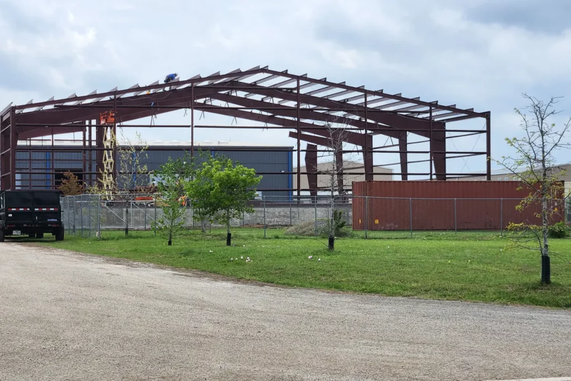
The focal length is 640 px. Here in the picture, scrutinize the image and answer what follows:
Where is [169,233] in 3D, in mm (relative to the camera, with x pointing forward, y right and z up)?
(24672, -4493, -1659)

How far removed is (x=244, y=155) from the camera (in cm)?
6094

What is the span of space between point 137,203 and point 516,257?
28594 mm

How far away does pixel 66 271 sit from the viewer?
15.8m

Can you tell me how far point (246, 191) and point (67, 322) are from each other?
14928 millimetres

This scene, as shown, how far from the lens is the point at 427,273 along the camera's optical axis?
14812 millimetres

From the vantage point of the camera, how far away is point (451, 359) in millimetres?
7273

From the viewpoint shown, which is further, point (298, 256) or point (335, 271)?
point (298, 256)

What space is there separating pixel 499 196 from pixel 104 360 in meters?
35.3

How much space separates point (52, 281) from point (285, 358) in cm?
822

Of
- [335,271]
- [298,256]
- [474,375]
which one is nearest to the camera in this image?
[474,375]

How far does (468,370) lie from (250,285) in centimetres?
781

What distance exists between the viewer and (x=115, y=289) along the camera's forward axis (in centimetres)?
1273

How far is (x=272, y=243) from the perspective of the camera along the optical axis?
23.9 meters

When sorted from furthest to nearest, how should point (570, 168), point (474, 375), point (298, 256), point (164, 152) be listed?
point (570, 168) → point (164, 152) → point (298, 256) → point (474, 375)

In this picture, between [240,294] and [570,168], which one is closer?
[240,294]

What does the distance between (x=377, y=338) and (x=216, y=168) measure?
54.4 feet

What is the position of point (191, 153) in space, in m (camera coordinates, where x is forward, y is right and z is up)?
(43.53, -6.41, 2.51)

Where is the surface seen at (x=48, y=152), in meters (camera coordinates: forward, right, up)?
(59.75, -22.20, 3.55)

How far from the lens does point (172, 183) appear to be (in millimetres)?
25609

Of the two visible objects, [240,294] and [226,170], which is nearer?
[240,294]

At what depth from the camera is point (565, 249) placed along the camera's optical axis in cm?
2102

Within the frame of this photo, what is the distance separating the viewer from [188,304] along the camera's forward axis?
431 inches
